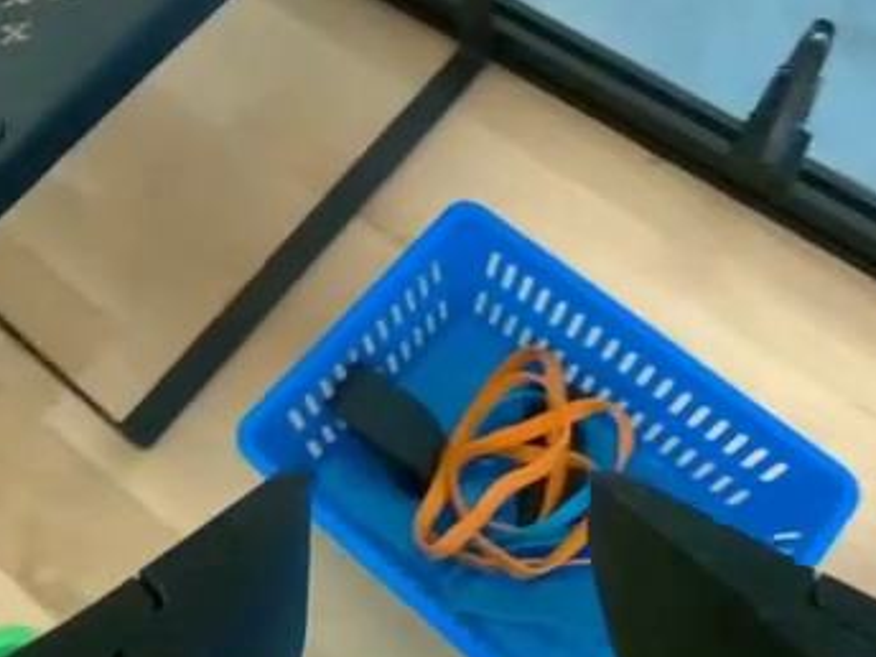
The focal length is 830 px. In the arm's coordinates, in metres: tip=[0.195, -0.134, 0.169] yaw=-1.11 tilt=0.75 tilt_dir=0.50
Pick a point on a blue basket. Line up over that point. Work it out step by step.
Blue basket: at (732, 462)
Spot straight below the gripper: (441, 614)
Gap right in the picture: about 0.097 m
Gap up in the picture: about 0.050 m
Picture right, in the arm's axes = (cos(yaw), sin(yaw)) = (cos(-1.11), sin(-1.11)) = (0.445, -0.896)
Picture up, in the arm's axes = (-sin(yaw), cos(yaw)) = (0.896, 0.445)
Move = gap right * picture right + gap up * picture up = 0.097 * (0.445, -0.896) + 0.050 * (0.896, 0.445) = (0.088, -0.065) m
New position = tip + move = (0.195, -0.134) + (0.088, -0.065) = (0.283, -0.199) m
Length of the move = sqrt(0.088^2 + (-0.065)^2) = 0.109 m
Lined up to begin with (within 0.02 m)? 0.109 >= 0.02, so no
